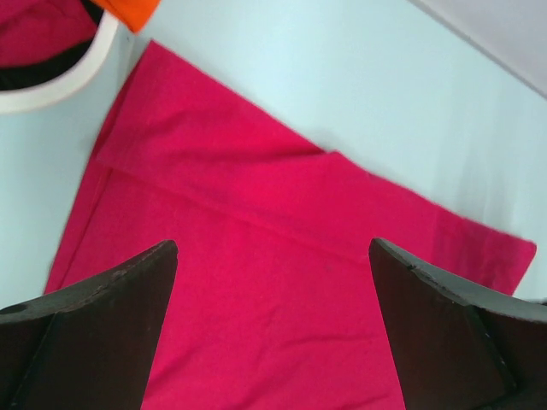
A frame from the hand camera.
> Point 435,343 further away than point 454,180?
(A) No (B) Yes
A
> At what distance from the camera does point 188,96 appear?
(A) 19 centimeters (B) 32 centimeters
B
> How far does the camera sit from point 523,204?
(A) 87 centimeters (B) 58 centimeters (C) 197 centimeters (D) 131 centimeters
B
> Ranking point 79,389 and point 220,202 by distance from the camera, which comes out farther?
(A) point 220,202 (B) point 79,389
A
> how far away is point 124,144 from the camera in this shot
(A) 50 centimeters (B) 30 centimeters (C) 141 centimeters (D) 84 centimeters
B
